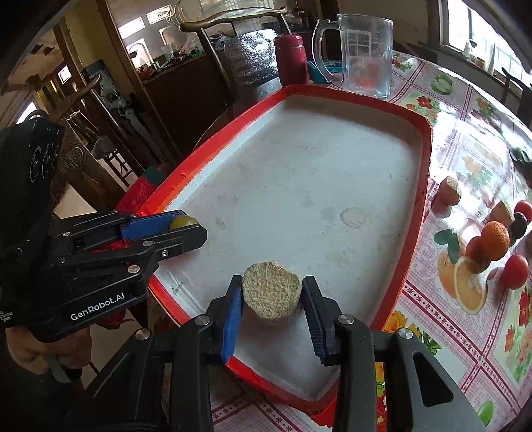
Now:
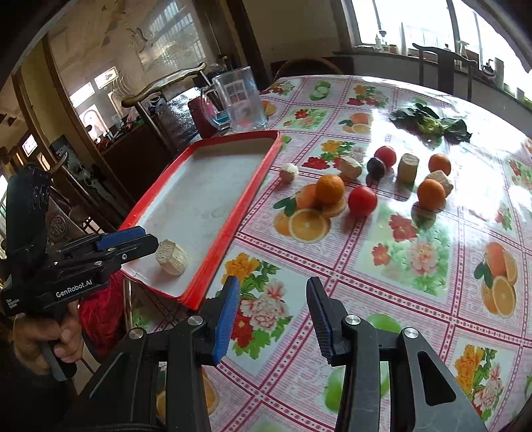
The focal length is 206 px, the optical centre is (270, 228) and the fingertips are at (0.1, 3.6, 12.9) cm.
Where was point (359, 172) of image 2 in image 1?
[509, 224]
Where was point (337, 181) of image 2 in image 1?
[507, 238]
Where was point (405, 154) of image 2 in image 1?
out of view
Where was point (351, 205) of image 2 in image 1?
[507, 272]
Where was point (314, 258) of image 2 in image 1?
[472, 337]
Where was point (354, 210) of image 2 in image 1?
[509, 280]
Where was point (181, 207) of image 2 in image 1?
[273, 178]
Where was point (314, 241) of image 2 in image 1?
[474, 311]
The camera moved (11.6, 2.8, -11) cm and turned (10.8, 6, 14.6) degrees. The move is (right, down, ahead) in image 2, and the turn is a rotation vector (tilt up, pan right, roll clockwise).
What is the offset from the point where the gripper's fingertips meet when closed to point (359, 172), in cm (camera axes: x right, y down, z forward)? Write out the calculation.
Same point in image 1: (509, 224)
Lens distortion: too large to triangulate
Depth by eye ≈ 23.4 cm
Right of the camera ≈ 11.2 cm
Down from the camera ≈ -7.1 cm
From the fingertips = (right, down, depth) − fingertips = (11.2, -7.1, 23.4) − (0.1, 3.6, 12.9) = (11.1, -10.7, 10.5) cm
Would closing now pinch that exact spot? no
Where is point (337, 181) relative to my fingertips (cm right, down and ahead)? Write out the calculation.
Same point in image 1: (507, 238)
Lens distortion: too large to triangulate
Depth by eye ≈ 21.1 cm
Right of the camera ≈ 7.3 cm
Down from the camera ≈ -5.2 cm
From the fingertips = (right, down, depth) − fingertips = (7.3, -5.2, 21.1) − (0.1, 3.6, 12.9) = (7.2, -8.8, 8.2) cm
Would closing now pinch that exact spot? no
